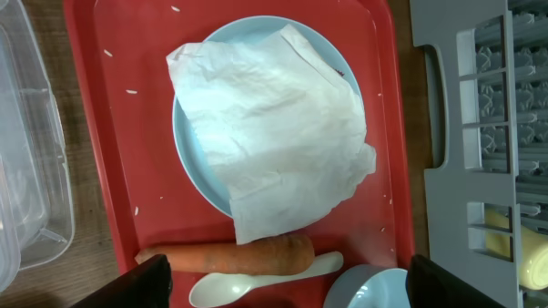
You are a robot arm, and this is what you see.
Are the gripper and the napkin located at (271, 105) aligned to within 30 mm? yes
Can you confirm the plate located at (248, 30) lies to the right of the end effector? no
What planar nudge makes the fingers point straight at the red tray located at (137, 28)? left 119 mm, up 67 mm
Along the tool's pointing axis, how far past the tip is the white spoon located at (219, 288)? 109 mm
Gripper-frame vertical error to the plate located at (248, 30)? up 65 mm
